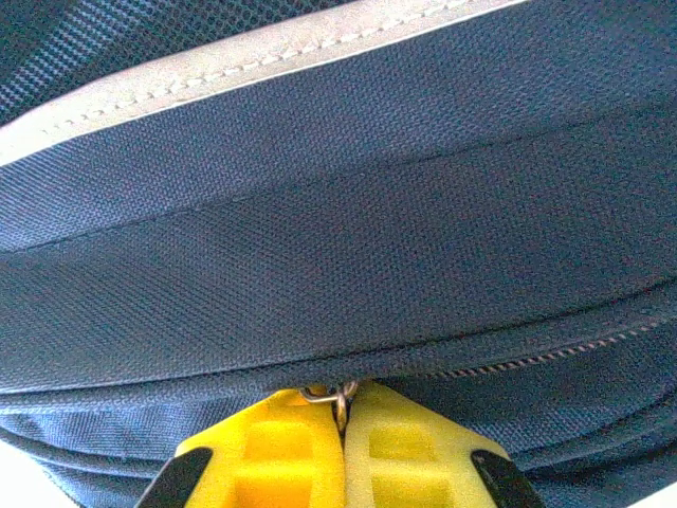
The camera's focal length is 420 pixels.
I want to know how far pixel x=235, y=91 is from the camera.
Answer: 90 mm
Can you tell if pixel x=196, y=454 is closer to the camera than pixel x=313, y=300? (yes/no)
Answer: yes
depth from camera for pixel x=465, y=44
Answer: 89 mm
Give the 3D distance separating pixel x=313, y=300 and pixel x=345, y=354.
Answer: 13 mm
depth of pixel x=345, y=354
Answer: 87 mm
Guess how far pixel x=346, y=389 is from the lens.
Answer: 85 mm
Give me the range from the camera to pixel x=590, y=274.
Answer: 83 mm
